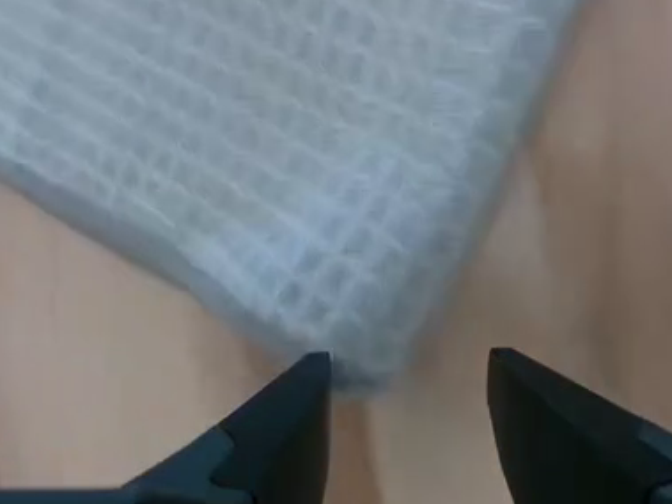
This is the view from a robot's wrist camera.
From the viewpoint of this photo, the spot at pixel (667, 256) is 11 centimeters away.
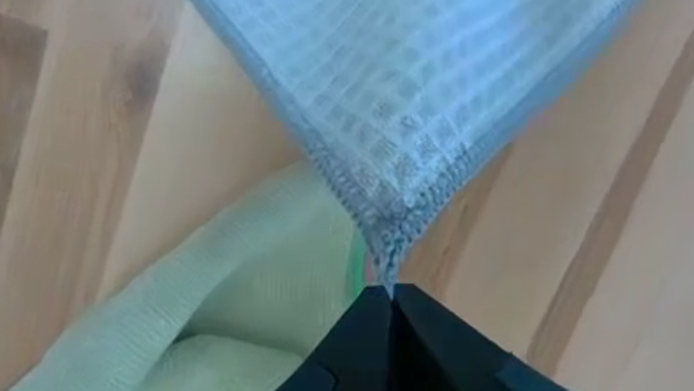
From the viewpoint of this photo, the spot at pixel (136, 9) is 21 centimeters away.
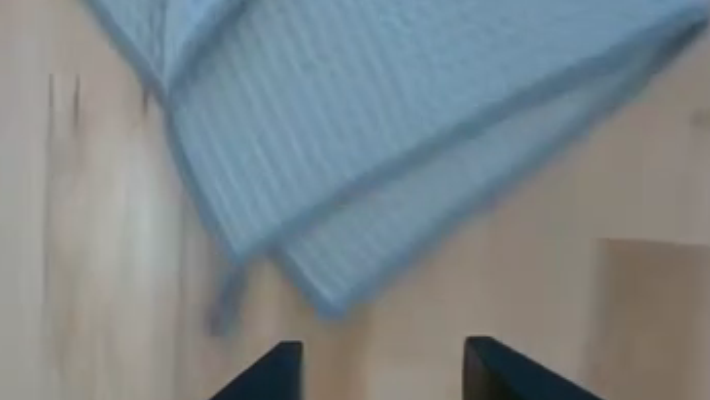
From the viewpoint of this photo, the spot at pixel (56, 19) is 25 centimeters away.
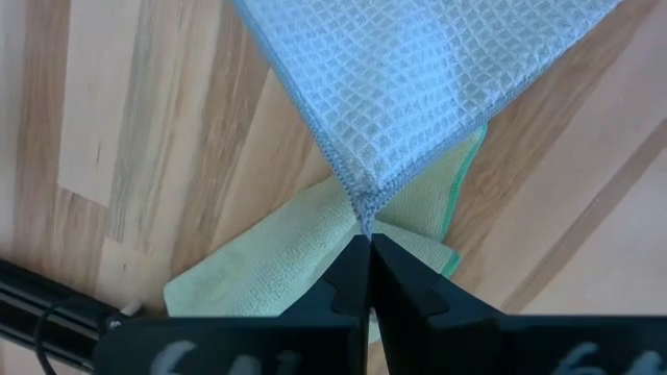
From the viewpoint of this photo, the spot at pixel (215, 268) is 26 centimeters away.
